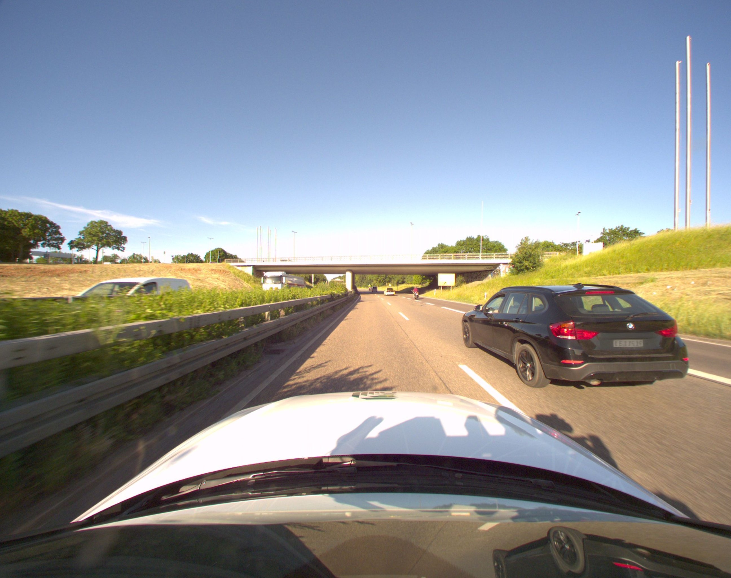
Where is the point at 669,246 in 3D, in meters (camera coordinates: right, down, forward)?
(24.81, -3.36, 22.73)

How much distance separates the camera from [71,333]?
2372 mm

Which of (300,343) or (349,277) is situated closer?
(300,343)

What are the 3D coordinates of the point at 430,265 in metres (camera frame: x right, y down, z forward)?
(11.13, -3.97, 50.89)

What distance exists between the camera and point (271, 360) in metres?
5.82

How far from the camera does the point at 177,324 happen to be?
3.72 metres

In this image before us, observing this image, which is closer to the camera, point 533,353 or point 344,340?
point 533,353

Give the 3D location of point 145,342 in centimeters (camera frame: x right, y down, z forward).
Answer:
(-279, 67, 340)

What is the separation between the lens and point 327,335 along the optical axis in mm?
8941

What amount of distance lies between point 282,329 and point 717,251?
94.0 feet

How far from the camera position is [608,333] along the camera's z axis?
298cm

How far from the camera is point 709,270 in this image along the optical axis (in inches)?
601

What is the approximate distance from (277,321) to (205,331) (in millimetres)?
2516

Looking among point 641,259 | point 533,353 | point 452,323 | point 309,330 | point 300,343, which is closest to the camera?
point 533,353

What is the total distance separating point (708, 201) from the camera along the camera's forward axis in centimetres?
2902

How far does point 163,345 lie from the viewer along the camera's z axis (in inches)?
130

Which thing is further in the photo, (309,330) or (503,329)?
(309,330)

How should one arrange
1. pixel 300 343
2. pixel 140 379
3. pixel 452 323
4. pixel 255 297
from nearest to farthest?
1. pixel 140 379
2. pixel 300 343
3. pixel 255 297
4. pixel 452 323

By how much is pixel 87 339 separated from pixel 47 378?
420 millimetres

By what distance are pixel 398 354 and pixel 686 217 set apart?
120ft

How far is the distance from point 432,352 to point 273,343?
4.17 meters

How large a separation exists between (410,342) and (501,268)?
42.2 meters

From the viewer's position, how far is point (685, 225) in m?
24.1
